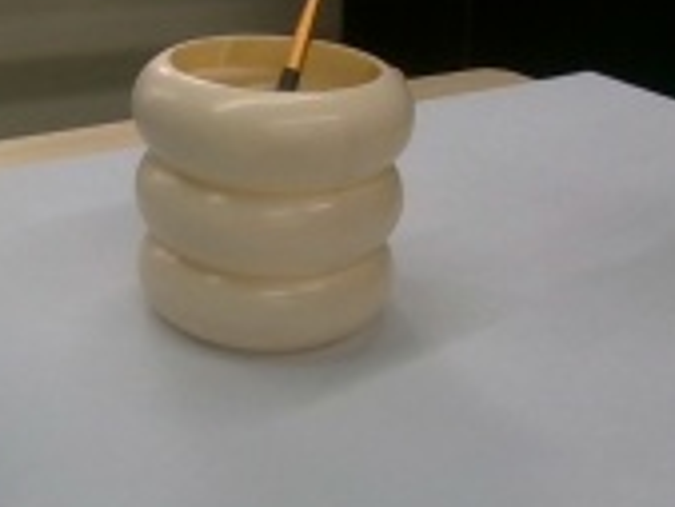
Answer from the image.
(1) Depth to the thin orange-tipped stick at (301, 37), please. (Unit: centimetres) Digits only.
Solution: 34.9
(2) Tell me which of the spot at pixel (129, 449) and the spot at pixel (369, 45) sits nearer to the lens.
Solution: spot at pixel (129, 449)
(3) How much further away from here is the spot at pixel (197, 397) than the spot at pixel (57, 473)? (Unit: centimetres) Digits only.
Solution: 4.1
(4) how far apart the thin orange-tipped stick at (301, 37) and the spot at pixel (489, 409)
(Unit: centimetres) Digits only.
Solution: 16.1
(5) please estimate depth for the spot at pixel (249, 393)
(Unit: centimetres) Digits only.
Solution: 30.4
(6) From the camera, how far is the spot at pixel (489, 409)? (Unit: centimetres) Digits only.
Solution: 30.6
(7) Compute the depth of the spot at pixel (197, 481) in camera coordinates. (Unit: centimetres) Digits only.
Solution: 26.0
